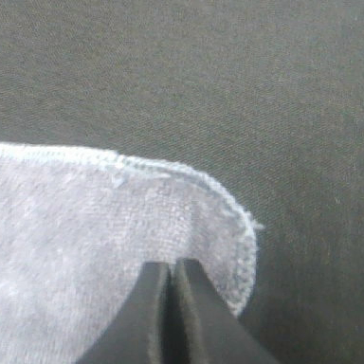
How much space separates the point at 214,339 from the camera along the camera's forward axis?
81 mm

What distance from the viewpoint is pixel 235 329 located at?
0.085m

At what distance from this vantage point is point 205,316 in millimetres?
88

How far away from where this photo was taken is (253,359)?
76 mm

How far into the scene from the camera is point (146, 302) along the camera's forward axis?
0.094 m

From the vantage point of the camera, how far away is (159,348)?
83 millimetres

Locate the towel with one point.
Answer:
[7,266]

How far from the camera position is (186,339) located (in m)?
0.087

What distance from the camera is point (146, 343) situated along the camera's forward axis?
0.079 metres
